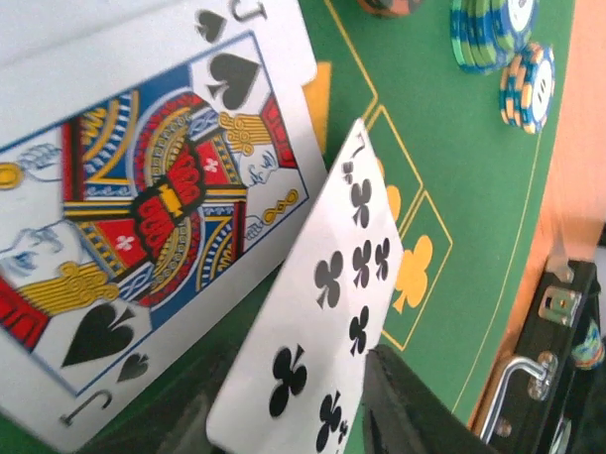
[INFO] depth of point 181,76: 74 millimetres
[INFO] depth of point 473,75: 162 millimetres
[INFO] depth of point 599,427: 424 millimetres
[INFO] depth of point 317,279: 93 millimetres
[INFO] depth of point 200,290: 87 millimetres
